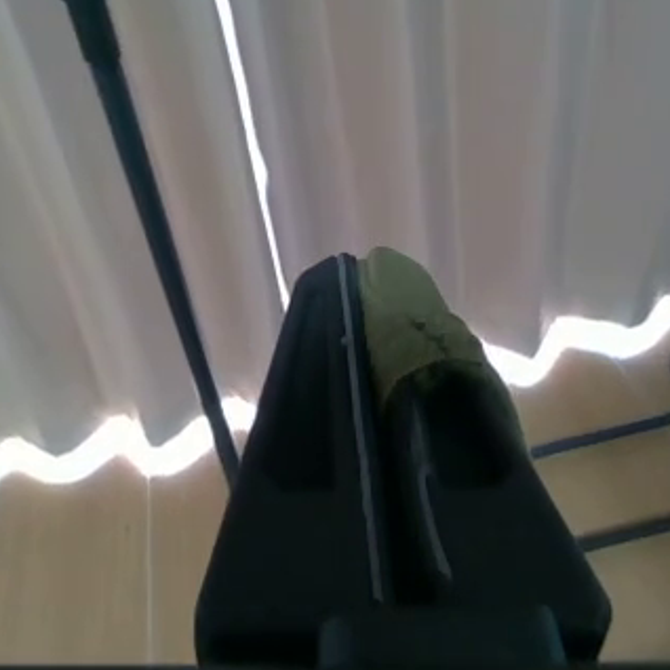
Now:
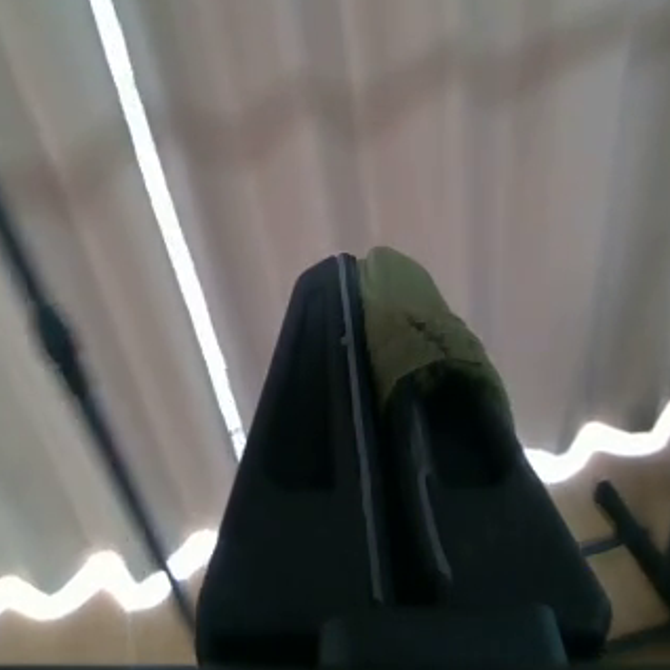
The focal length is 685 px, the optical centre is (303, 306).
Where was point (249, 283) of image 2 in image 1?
[304, 64]
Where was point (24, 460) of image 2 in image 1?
[37, 283]
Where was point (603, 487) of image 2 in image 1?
out of view
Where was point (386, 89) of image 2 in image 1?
out of view
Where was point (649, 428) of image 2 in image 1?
out of view
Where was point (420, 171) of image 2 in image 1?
out of view
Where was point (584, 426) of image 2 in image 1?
[661, 300]
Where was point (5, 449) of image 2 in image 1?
[16, 267]
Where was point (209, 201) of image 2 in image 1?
out of view
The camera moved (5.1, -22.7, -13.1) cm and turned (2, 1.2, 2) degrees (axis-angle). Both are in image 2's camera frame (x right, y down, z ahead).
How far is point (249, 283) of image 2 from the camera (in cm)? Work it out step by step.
Match in image 1: (304, 64)
Lens distortion: small
Without the rotation = (304, 64) rotated by (-2, -1.2, -2) degrees = (282, 91)
Shift in y = 91 - 283 = -192 px
Pixels from centre = 91 - 306 = -215 px
Depth = (focal length * move down - pixels from centre * move ahead) / shift = (685 * (-22.7) - (-215) * (-13.1)) / (-192) = (-15549.5 - 2816.5) / (-192) = -18366 / (-192) = 95.7 cm
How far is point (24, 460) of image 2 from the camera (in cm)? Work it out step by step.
Match in image 1: (37, 283)
Lens distortion: small
Without the rotation = (37, 283) rotated by (-2, -1.2, -2) degrees = (20, 316)
Shift in y = 316 - 460 = -144 px
Pixels from centre = 316 - 306 = 10 px
Depth = (focal length * move down - pixels from centre * move ahead) / shift = (685 * (-22.7) - 10 * (-13.1)) / (-144) = (-15549.5 - (-131)) / (-144) = -15418.5 / (-144) = 107.1 cm
